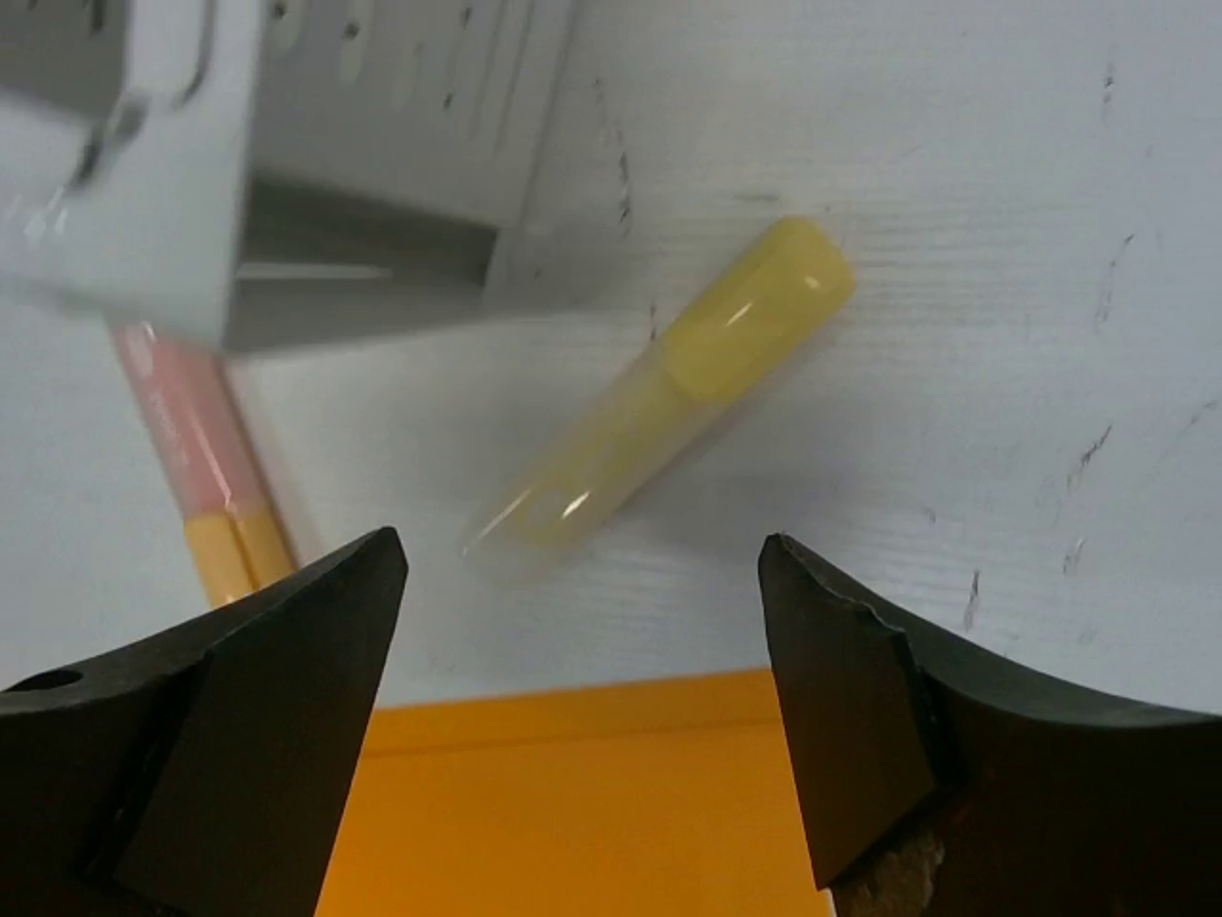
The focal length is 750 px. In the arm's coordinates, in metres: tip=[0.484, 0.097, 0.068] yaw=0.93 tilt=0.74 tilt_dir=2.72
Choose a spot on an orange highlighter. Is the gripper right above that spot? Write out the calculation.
Orange highlighter: at (235, 539)
Spot straight below the gripper: (618, 509)
Offset right in the image ≈ -0.105 m
Offset up in the image ≈ -0.012 m
Image right, in the arm's axes = (cos(yaw), sin(yaw)) = (cos(0.93), sin(0.93)) = (0.598, 0.802)
Image up, in the arm's axes = (-sin(yaw), cos(yaw)) = (-0.802, 0.598)
Move = offset right × image right + offset up × image up = -0.105 × (0.598, 0.802) + (-0.012) × (-0.802, 0.598) = (-0.053, -0.091) m
New position = tip + move = (0.484, 0.097) + (-0.053, -0.091) = (0.431, 0.006) m
Length of the move = √((-0.053)² + (-0.091)²) = 0.105 m
Lined up (within 0.02 m)? 0.105 ≥ 0.02, so no
